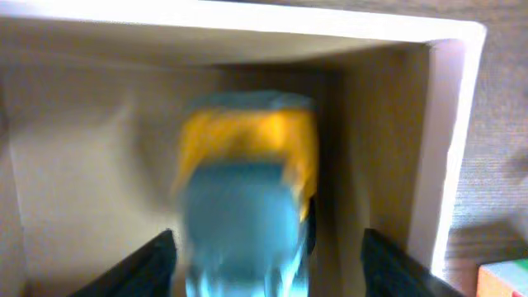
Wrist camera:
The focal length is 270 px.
Only counting the approach direction, the container @ [72, 178] is forward of the fingertip plane by 62 mm.
To grasp the container @ [72, 178], the jaws have to slide left.
